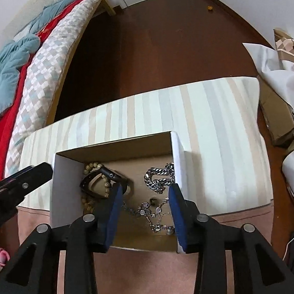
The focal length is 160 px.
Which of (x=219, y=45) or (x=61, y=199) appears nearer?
(x=61, y=199)

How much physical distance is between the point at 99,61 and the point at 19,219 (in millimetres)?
1224

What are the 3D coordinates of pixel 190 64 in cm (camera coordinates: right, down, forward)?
(25.4, -47.8, 81.1)

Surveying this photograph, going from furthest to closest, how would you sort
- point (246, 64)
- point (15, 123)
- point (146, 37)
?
point (146, 37)
point (246, 64)
point (15, 123)

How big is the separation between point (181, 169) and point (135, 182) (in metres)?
0.093

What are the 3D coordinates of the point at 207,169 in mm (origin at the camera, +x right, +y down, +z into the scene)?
(81, 30, 201)

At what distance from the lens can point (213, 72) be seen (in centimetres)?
74.6

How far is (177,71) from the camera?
0.825 meters

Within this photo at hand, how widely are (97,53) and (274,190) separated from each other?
155.3 cm

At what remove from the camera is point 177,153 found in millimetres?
148

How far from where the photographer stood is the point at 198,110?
0.756 feet

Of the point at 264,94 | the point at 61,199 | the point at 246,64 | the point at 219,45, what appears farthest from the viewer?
the point at 219,45

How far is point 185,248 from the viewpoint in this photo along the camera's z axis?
2.54 inches

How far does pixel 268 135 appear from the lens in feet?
1.800

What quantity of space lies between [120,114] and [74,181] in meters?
0.141

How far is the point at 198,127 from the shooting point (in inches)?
8.76

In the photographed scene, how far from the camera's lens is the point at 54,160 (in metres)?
0.206

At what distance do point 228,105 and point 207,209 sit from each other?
15.5cm

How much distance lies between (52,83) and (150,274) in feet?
2.092

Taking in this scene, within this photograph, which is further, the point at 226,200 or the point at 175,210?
the point at 226,200

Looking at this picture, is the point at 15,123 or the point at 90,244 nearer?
the point at 90,244

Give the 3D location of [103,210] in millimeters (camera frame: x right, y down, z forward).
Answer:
(-24, 36, 83)

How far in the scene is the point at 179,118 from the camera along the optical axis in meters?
0.237
